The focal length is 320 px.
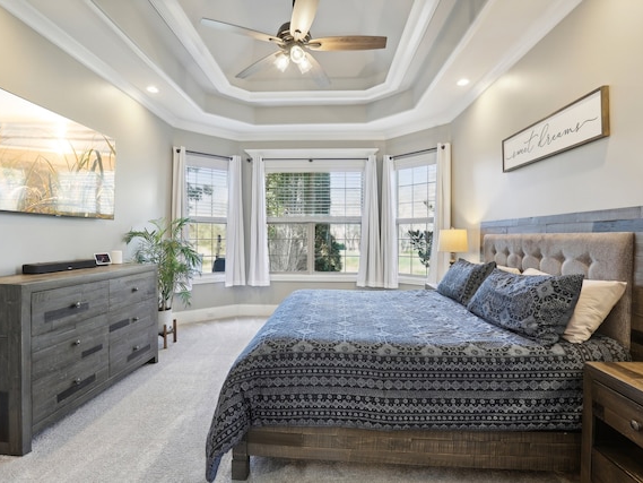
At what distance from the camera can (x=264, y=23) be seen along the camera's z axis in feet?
11.0

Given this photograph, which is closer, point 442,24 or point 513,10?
point 513,10

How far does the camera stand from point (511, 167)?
2.88 meters

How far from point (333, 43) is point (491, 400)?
8.78 feet

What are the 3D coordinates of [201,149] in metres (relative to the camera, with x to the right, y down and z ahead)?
(-1.72, -1.31, 4.58)

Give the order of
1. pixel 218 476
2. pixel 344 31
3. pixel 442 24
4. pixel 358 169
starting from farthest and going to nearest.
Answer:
1. pixel 358 169
2. pixel 344 31
3. pixel 442 24
4. pixel 218 476

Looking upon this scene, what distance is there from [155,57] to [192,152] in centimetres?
157

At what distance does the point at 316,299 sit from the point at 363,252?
7.02 feet

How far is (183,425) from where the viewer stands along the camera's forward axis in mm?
2064

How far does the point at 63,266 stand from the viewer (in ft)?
7.77

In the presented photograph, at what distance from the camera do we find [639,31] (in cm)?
176

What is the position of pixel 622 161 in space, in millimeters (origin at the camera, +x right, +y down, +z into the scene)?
(1676, -449, 1869)

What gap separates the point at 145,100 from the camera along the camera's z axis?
3671 mm

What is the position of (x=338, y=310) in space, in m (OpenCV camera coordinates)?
(0.12, 0.50, 2.35)

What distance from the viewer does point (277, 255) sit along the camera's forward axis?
16.5 feet

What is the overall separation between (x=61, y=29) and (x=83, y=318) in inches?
86.7

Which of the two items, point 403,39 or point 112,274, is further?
point 403,39

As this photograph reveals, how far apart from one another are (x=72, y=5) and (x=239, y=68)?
203cm

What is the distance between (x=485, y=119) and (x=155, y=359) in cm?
405

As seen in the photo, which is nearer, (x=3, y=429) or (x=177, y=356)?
(x=3, y=429)

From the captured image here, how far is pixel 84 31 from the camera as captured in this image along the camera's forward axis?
2.46 m

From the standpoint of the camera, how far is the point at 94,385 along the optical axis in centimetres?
227

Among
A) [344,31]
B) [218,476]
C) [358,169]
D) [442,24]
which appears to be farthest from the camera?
[358,169]
